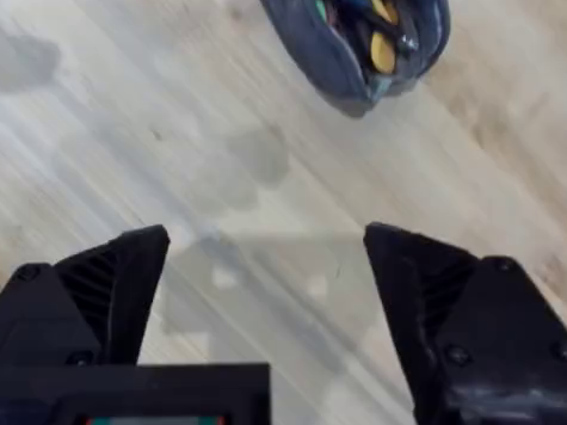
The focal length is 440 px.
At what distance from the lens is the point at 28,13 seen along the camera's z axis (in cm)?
36.1

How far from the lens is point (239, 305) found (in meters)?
0.386

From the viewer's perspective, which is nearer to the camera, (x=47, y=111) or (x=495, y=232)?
(x=47, y=111)

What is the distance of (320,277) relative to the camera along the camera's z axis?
39.6cm

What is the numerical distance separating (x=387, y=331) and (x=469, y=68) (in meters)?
0.258

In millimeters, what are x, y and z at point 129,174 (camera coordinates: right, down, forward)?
(-134, -33, 372)

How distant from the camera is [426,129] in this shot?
411mm

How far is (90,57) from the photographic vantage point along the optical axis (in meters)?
0.368

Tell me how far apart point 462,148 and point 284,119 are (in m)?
0.170

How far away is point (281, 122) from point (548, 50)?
0.887ft

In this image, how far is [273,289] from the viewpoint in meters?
0.390

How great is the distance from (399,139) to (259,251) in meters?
0.165

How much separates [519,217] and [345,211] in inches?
6.66

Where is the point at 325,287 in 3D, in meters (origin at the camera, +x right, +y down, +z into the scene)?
(0.037, 0.067, 0.397)

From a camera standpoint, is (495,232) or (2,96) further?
(495,232)

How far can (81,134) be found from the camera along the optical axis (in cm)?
36.7

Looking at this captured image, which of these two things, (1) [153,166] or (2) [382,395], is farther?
(2) [382,395]

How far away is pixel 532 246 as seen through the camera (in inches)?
16.78

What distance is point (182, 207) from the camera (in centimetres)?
37.9

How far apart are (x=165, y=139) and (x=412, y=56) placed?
0.222 meters

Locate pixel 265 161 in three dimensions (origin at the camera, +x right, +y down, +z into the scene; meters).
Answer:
(-0.016, -0.046, 0.389)
